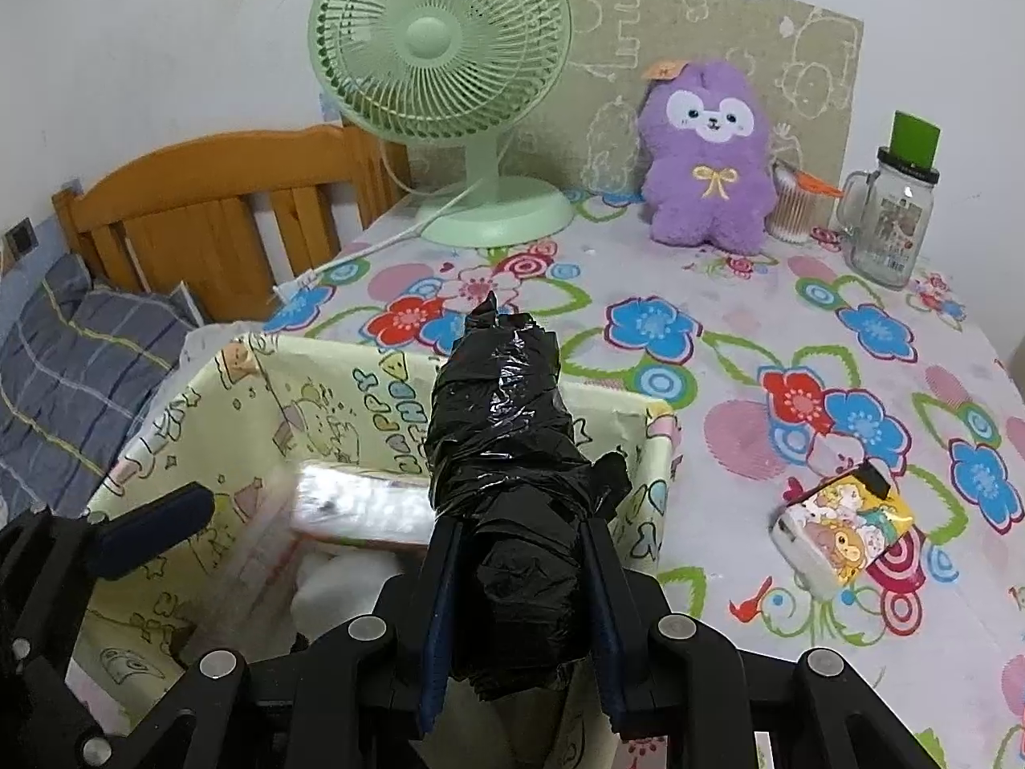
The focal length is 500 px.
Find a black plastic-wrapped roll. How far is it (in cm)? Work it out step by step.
Location: (507, 466)
Edges: (433, 504), (627, 479)
Size in pixels = √((627 − 433)² + (504 − 479)²) = 196 px
Physical size ≈ 5.3 cm
Distance from the camera = focal length × physical size / size in pixels = 500 × 5.3 / 196 = 13.5 cm
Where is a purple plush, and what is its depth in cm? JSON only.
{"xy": [704, 125], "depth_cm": 39.8}
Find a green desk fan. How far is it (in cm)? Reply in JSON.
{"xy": [441, 24], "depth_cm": 27.9}
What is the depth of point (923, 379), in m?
0.303
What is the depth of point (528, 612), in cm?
9.1
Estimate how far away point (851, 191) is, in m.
0.411
